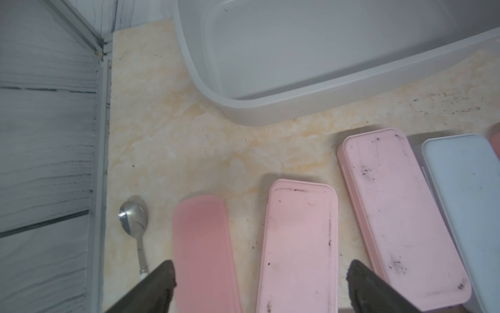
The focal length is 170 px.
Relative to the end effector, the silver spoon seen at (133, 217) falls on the left.
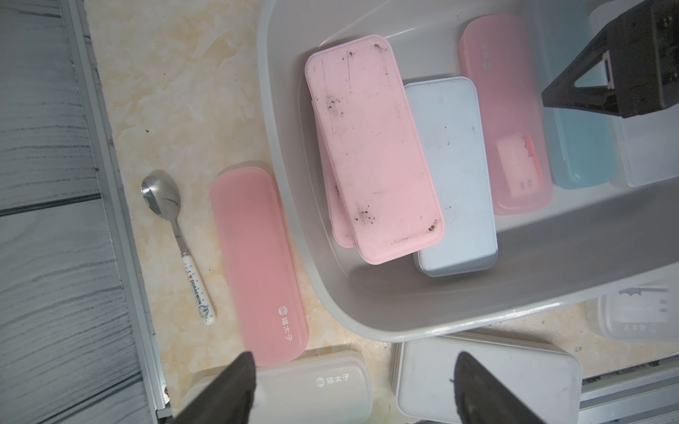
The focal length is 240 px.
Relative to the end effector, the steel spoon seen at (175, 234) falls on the left.
